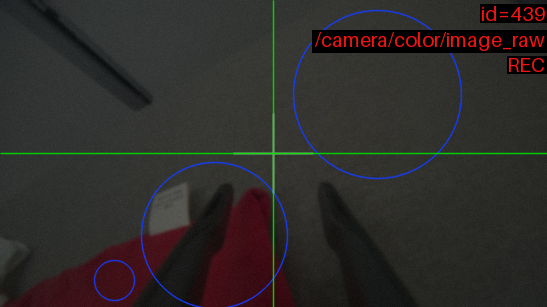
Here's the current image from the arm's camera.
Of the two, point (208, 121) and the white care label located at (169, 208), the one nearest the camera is the white care label located at (169, 208).
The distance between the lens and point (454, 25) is 15.5 cm.
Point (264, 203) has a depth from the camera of 12.8 cm.
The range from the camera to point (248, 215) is 12.5 cm.
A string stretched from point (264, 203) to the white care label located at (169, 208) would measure 6.2 cm.
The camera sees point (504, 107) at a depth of 11.1 cm.
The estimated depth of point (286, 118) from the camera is 16.1 cm.
